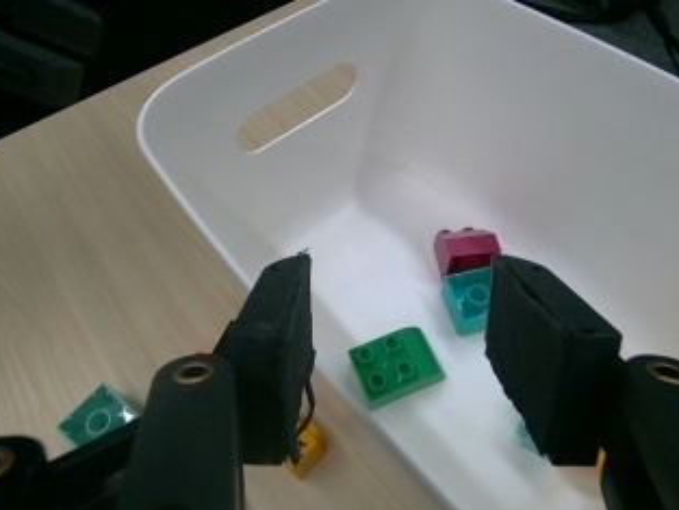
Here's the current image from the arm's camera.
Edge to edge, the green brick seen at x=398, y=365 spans 4.3 centimetres.
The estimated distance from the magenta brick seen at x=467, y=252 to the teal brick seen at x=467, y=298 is 2.8 centimetres.
